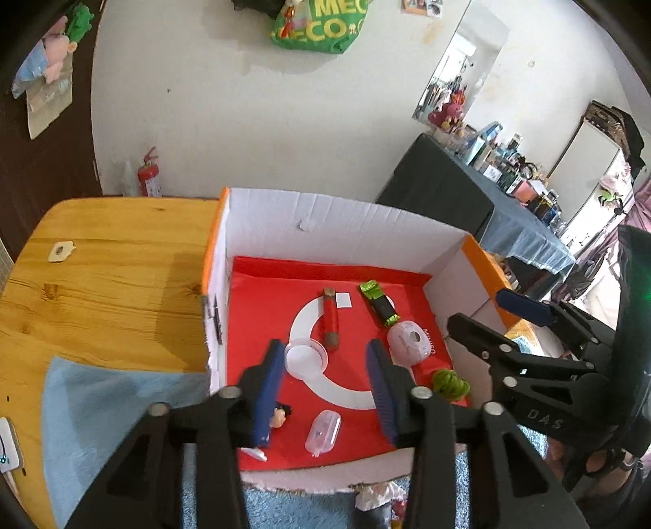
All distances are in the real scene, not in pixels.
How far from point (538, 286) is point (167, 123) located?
7.935 ft

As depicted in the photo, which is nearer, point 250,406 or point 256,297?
point 250,406

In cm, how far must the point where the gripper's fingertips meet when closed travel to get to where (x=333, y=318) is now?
12.0

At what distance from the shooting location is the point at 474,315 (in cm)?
25.4

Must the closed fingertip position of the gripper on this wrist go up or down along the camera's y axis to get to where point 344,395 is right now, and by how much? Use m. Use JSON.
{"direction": "down", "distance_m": 0.068}

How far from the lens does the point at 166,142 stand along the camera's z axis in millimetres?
920

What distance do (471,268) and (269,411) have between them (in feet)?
0.896

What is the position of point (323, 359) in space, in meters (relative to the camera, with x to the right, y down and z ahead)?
(-0.003, 0.073, 0.227)

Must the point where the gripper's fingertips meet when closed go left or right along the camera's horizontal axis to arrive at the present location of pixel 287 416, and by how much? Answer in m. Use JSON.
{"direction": "left", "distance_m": 0.031}

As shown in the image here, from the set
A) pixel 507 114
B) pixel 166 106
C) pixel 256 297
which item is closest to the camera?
pixel 256 297

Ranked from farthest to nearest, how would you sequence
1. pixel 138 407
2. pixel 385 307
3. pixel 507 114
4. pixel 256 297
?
1. pixel 507 114
2. pixel 385 307
3. pixel 256 297
4. pixel 138 407

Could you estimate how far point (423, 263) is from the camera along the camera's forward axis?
29.8 centimetres

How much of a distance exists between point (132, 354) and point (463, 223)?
3.265 ft

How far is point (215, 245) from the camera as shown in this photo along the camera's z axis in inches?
5.48

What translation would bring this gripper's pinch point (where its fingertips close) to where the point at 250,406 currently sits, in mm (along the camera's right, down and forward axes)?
(-25, 6, -59)

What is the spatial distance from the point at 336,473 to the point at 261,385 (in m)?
0.128

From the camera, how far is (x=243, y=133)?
3.259 feet

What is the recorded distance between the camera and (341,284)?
0.293m

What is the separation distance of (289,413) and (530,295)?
6.204ft

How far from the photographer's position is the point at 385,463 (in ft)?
0.525

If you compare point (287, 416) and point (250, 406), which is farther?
point (287, 416)

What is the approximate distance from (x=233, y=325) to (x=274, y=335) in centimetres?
4.1

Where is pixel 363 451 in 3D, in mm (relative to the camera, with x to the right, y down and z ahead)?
(32, 147, 179)

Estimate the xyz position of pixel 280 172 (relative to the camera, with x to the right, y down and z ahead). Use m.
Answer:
(-0.237, -0.573, 1.199)

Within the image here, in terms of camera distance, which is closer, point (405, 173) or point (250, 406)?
point (250, 406)

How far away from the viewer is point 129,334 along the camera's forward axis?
0.602 ft

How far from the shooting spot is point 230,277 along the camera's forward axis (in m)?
0.249
